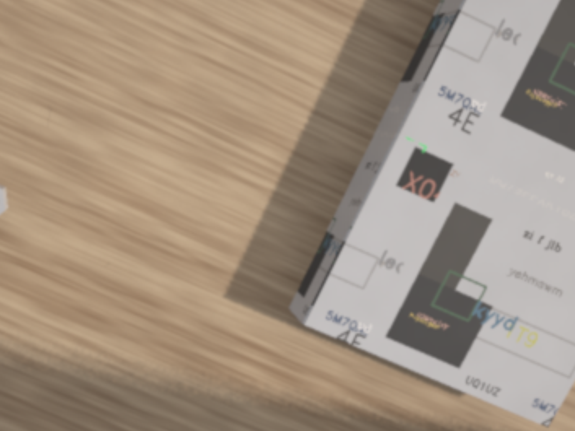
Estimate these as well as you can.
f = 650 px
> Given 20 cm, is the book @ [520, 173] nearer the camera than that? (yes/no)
No
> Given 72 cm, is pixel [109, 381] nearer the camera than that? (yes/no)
Yes
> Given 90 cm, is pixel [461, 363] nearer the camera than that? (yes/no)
Yes
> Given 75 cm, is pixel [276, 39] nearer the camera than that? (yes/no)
Yes
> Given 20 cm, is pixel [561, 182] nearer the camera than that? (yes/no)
No
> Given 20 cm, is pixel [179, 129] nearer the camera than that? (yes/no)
No
